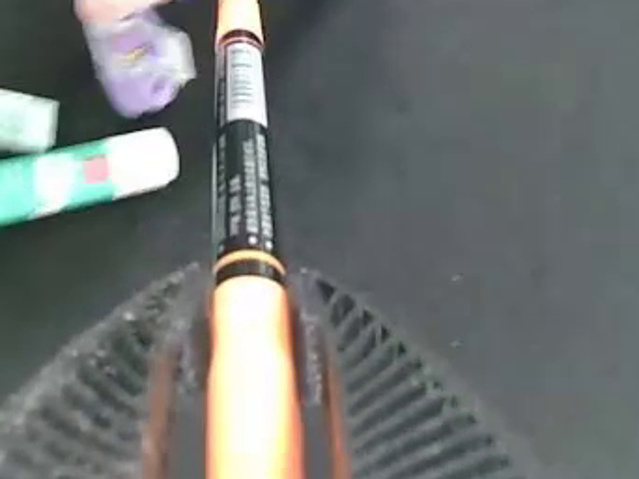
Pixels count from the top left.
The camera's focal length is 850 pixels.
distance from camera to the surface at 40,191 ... 11.1 inches
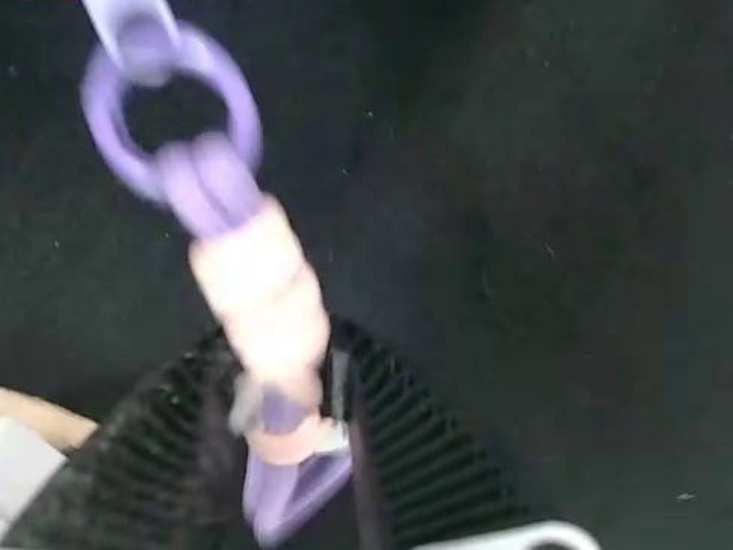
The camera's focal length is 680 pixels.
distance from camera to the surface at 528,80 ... 9.1 inches
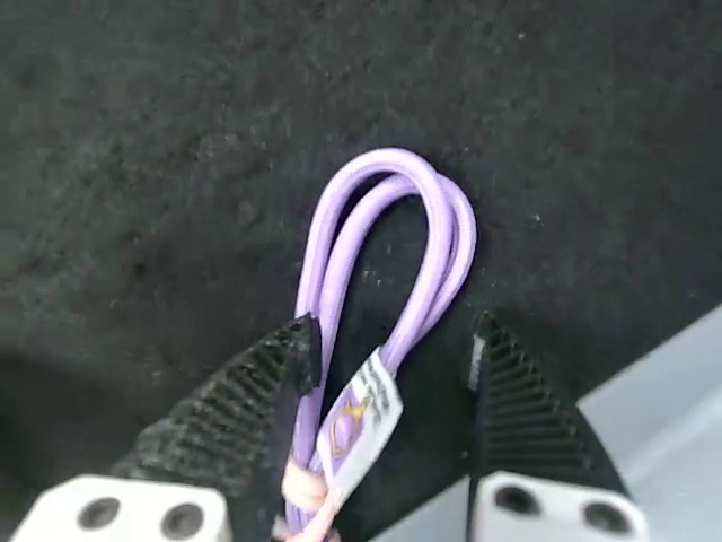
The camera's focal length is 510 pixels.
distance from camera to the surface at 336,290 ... 5.5 inches
